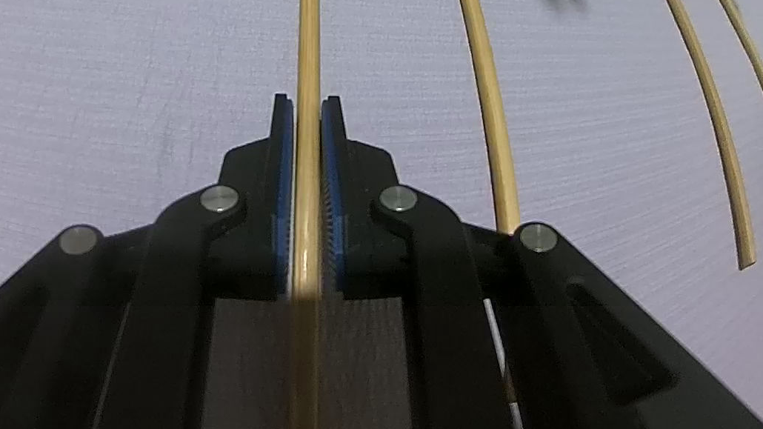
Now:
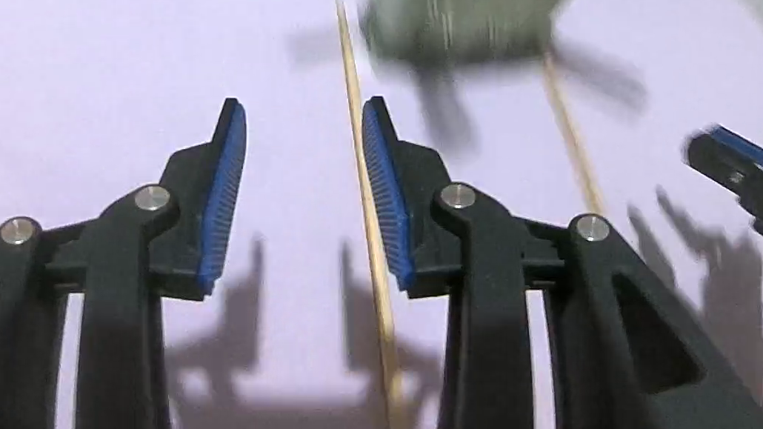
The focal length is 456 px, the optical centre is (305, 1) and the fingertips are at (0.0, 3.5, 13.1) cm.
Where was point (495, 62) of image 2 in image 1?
out of view
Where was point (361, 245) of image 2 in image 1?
[471, 107]
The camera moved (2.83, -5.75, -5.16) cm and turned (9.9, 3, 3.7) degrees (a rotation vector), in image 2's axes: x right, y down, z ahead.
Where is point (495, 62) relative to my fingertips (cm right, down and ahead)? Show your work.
Same point in image 1: out of view, so can't triangulate
Depth ≈ 29.8 cm
Right of the camera ≈ 13.4 cm
Down from the camera ≈ 4.3 cm
From the fingertips = (right, down, depth) - fingertips = (13.4, 4.3, 29.8) - (0.0, 3.5, 13.1) = (13.4, 0.8, 16.7) cm
Between the fingers? no
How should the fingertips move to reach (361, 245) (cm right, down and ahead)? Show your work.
Same point in image 1: (471, 107)
Lens distortion: large, but it mostly cancels out here
Corrected for the turn = (471, 107) rotated by (-9.9, -3, -3.7) degrees = (462, 181)
Parallax in x = 462 - 361 = 101 px
Pixels from centre = 462 - 305 = 157 px
Depth = (focal length × move right - pixels from centre × move ahead) / parallax = (456 × 2.83 - 157 × (-5.16)) / 101 = (1290.48 - (-810.12)) / 101 = 2100.6 / 101 = 20.8 cm
Right of the camera ≈ 2.9 cm
Down from the camera ≈ 12.5 cm
From the fingertips = (right, down, depth) - fingertips = (2.9, 12.5, 20.8) - (0.0, 3.5, 13.1) = (2.9, 9.0, 7.7) cm
Between the fingers? no
